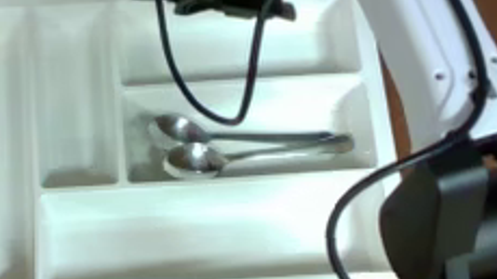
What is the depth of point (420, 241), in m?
0.59
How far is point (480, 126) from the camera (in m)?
0.55
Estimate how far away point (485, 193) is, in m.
0.55
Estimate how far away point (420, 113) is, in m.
0.58
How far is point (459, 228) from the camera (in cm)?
56.2
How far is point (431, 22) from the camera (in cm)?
57.6
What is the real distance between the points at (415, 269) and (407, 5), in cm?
16.1
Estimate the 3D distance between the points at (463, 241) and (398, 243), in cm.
5.7
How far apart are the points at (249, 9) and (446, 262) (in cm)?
27.8
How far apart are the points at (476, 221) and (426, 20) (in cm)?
12.0
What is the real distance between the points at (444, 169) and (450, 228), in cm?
4.2
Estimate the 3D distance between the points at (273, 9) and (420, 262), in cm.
27.0
